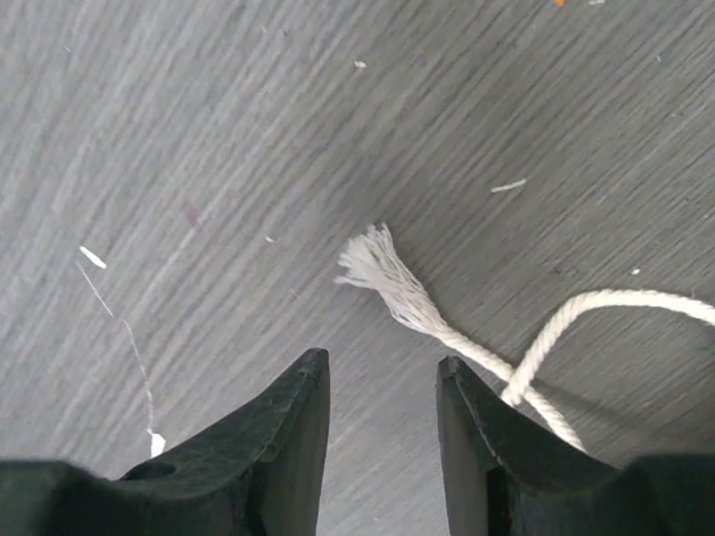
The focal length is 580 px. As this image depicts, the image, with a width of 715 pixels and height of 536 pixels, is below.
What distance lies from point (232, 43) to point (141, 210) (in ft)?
0.182

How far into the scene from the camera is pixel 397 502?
235 mm

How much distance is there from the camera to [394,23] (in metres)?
0.138

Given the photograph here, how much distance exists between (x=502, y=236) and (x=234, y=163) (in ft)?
0.257

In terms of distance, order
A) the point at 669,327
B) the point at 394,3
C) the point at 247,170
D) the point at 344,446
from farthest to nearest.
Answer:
1. the point at 344,446
2. the point at 669,327
3. the point at 247,170
4. the point at 394,3

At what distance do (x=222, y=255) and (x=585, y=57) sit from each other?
113 mm

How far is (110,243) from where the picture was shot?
17.4cm

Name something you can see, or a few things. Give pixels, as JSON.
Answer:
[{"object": "white cord", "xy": [633, 299]}]

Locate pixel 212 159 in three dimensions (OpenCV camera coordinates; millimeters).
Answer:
(-39, -29, 159)

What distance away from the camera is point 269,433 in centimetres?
8.9

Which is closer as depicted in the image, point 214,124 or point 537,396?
point 214,124

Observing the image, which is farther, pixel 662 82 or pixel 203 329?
pixel 203 329

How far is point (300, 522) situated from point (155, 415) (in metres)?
0.131

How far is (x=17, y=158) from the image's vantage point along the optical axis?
161 mm

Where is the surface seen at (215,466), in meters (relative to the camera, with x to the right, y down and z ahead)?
(-0.018, 0.025, 0.073)

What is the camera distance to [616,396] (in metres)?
0.198

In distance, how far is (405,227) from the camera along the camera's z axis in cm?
16.7

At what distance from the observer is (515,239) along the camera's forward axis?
0.547 feet
